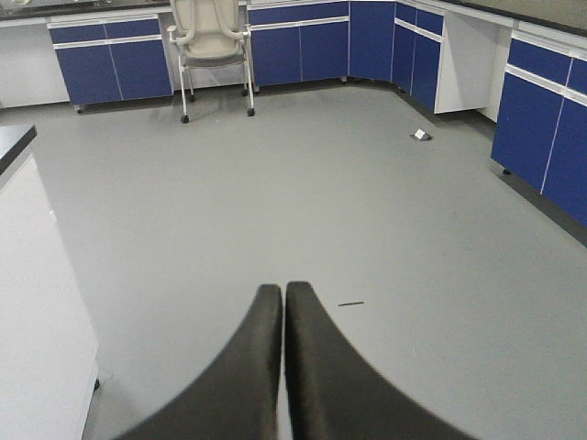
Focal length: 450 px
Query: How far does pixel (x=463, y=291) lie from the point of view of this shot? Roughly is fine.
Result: 156 cm.
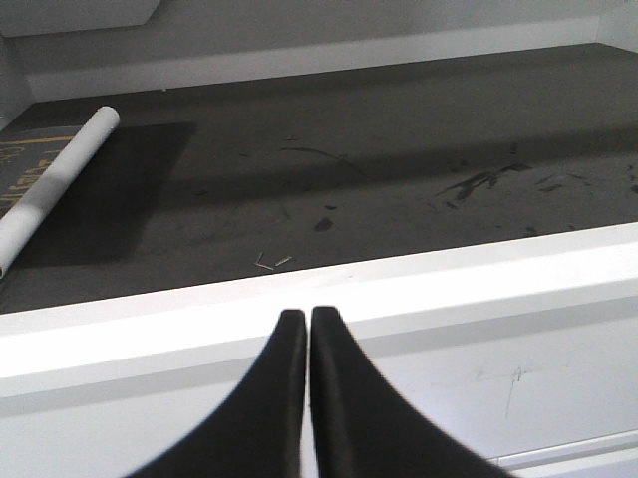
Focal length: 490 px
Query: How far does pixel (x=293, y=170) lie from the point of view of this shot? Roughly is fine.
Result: 62 cm.
